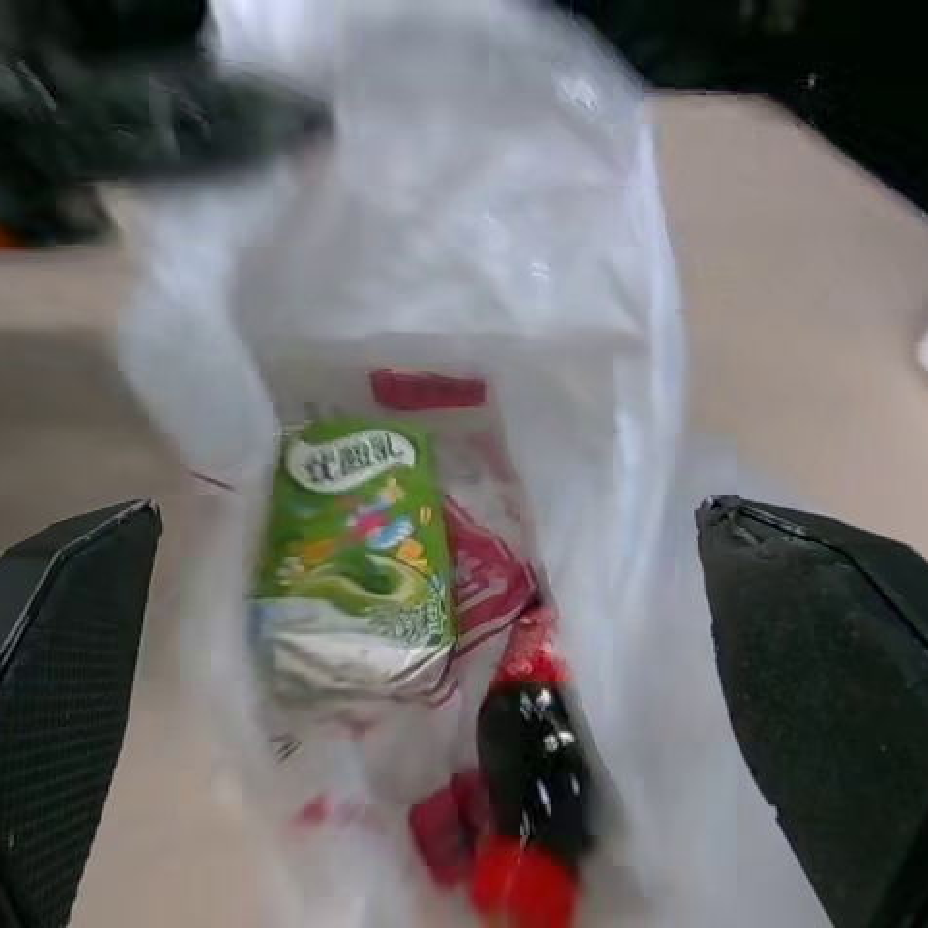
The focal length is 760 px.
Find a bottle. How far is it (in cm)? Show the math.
Location: (522, 884)
Endpoints: (482, 765), (587, 770)
Size in the image = sqrt((587 - 482)^2 + (770 - 765)^2) = 105 px
True size ≈ 2.8 cm
Distance = focal length * true size / size in the image = 760 * 2.8 / 105 = 20.3 cm
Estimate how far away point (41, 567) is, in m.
0.07
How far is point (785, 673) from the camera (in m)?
0.08
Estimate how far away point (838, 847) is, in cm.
7.0
